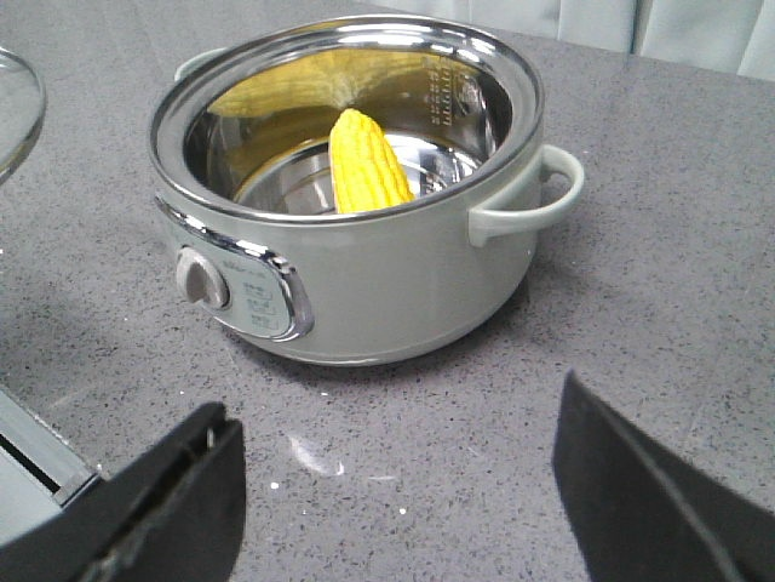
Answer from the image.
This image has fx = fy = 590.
Query: Measure the sideways offset of the bright yellow corn cob @ (369,178) from the jaws.
Result: About 1.4 cm to the left, I think.
Query: aim check on the pot @ (319,285), tolerance 3 cm
Result: No.
Query: Does the knob lie on the left-hand or right-hand side of the gripper?
Result: left
Query: I want to know how far the bright yellow corn cob @ (369,178) is from the camera.
Result: Somewhere near 37.2 cm.
